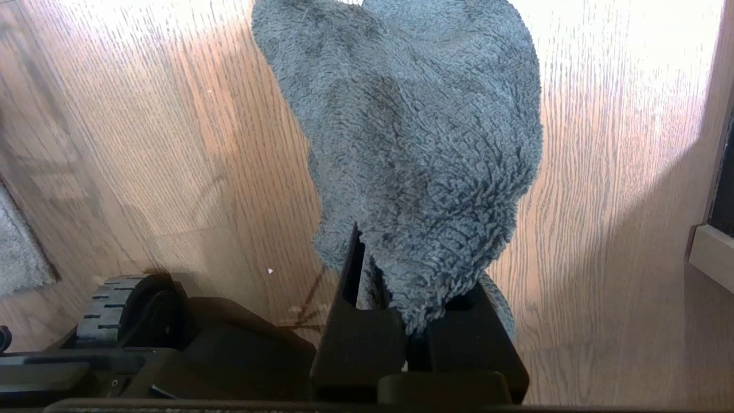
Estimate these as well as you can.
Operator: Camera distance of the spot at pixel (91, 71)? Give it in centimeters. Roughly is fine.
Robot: About 42 cm
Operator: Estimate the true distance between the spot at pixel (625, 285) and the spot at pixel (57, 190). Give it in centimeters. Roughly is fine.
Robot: About 80 cm
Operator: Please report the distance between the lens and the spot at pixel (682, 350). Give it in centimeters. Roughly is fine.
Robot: About 58 cm
